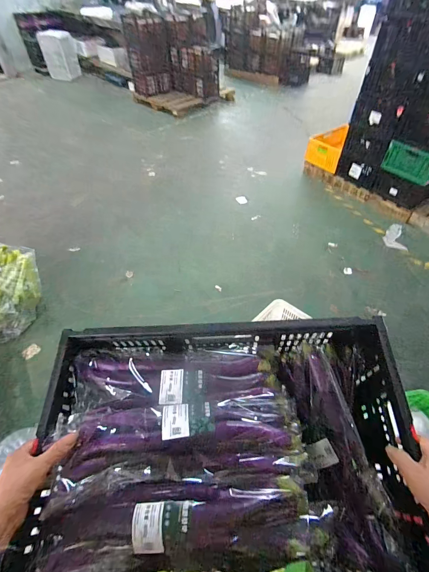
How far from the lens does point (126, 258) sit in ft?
8.472

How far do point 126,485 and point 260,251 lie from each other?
94.94 inches

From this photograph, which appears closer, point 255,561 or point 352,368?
point 255,561

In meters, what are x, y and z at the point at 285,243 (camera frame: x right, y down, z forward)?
(0.672, -0.387, 2.708)

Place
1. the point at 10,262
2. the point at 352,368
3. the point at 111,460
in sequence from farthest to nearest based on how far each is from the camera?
the point at 10,262 > the point at 352,368 > the point at 111,460

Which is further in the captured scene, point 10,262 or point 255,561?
point 10,262

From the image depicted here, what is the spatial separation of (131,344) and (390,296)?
7.084 ft

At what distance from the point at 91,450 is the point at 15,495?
96 mm

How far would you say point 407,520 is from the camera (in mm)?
412

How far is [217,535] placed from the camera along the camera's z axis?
0.367 meters

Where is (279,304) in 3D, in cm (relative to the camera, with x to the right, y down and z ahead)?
(37.9, 10.8, 164.8)

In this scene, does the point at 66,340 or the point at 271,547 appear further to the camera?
the point at 66,340

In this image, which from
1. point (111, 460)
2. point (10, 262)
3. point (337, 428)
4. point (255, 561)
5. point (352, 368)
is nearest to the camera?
point (255, 561)

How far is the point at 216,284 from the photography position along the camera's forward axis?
90.17 inches

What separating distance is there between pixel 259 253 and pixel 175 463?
235.4 cm

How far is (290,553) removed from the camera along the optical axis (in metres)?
0.369

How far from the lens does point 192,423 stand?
43.7 centimetres

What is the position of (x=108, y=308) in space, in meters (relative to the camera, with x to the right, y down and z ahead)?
(-0.714, 0.159, 2.002)

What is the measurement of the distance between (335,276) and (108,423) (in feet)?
7.249

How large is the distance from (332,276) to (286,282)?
0.377 m

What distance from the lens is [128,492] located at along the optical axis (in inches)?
16.66

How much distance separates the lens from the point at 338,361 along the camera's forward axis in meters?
0.576

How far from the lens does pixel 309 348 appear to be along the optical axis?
0.571 metres
